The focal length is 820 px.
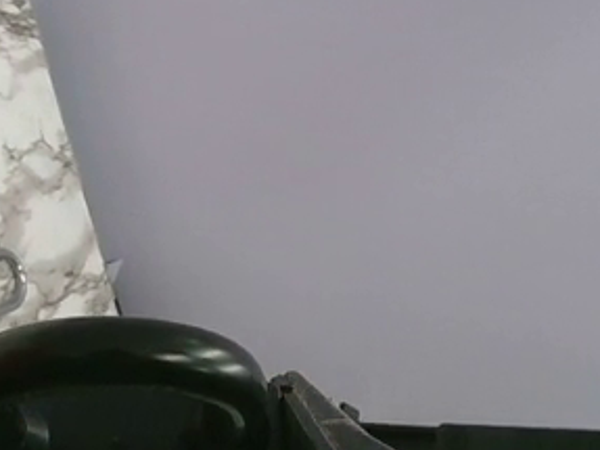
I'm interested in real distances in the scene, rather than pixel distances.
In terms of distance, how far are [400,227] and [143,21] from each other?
271 mm

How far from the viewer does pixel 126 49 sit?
0.691 meters

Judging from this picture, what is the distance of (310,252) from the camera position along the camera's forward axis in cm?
71.9

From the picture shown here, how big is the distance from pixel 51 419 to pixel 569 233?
586 mm

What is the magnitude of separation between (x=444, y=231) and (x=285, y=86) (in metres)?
0.172

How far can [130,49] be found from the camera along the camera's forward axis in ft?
2.262

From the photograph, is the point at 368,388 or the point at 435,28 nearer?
the point at 435,28

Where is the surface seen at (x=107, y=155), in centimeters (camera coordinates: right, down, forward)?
(-17.4, -6.3, 73.0)

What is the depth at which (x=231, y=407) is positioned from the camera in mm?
123

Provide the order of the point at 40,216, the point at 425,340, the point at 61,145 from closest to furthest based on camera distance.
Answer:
the point at 40,216, the point at 61,145, the point at 425,340

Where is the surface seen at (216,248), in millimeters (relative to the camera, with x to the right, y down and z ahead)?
(-76, 21, 739)

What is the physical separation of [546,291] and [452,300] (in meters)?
0.072

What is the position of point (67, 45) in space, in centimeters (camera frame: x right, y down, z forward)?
(-20.2, -15.7, 70.0)

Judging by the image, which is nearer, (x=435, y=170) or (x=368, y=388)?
(x=435, y=170)

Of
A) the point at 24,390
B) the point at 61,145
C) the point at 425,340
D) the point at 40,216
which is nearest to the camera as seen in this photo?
the point at 24,390

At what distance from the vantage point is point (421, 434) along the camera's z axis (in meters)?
0.233

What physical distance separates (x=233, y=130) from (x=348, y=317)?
0.628 feet

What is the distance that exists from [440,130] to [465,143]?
21mm

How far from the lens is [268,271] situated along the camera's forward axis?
2.412ft

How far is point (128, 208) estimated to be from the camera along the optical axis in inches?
29.31

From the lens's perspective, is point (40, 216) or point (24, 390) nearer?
point (24, 390)

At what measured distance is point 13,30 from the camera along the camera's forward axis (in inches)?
24.25

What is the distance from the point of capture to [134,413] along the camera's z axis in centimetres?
13.2
